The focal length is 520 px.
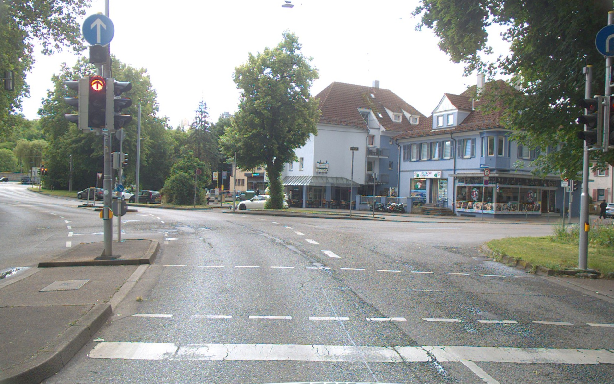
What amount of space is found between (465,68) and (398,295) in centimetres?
1266

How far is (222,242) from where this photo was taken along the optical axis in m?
15.1

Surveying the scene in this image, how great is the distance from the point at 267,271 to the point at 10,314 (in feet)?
15.5

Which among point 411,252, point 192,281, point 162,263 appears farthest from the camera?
point 411,252

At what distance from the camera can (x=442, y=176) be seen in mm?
49072

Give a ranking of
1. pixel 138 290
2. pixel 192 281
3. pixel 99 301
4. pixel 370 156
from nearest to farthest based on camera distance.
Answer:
pixel 99 301
pixel 138 290
pixel 192 281
pixel 370 156

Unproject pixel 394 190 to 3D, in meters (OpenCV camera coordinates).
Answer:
(8.93, -0.14, 53.58)

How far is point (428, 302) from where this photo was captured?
7.37 metres

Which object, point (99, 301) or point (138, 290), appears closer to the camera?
point (99, 301)

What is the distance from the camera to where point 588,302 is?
7843mm

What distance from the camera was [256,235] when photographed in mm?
17262

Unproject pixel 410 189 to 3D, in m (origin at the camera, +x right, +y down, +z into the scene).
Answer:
(10.59, -0.28, 53.33)

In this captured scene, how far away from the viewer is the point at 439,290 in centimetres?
835

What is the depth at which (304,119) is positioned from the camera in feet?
112

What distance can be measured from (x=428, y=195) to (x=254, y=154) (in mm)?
21046

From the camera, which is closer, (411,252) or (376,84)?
(411,252)

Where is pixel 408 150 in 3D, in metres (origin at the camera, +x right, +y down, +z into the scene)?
(10.39, -4.03, 53.73)

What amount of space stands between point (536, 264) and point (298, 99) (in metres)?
25.2

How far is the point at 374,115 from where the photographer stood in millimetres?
61754

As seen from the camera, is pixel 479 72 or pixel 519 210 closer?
pixel 479 72

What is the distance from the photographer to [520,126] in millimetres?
14884

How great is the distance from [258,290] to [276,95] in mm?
26474

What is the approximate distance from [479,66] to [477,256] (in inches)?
241
